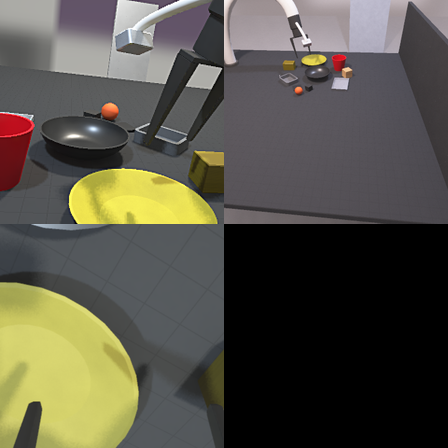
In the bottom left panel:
Input: Q: lateral offset of the plate at (x=19, y=364) from the end effector's fingertips. Roughly is fine.
Output: 75 millimetres to the left
Input: In the approach direction, what's the distance between the fingertips and the plate at (x=19, y=364)? Roughly is fine.
Output: ~64 millimetres
